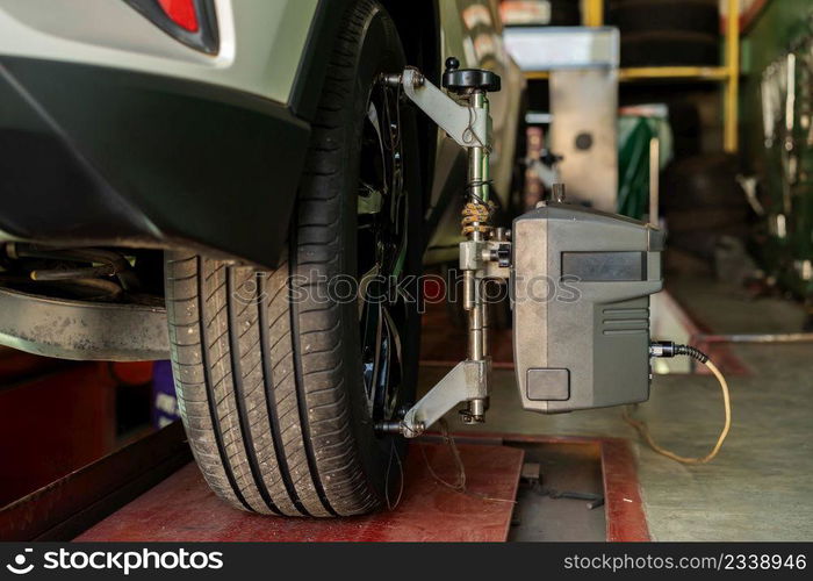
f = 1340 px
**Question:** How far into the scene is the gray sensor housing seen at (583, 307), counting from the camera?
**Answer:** Roughly 5.2 ft.

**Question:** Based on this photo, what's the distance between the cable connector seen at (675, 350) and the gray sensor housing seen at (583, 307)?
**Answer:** Roughly 0.7 ft.

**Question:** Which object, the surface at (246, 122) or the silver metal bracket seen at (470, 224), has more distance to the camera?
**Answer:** The silver metal bracket seen at (470, 224).

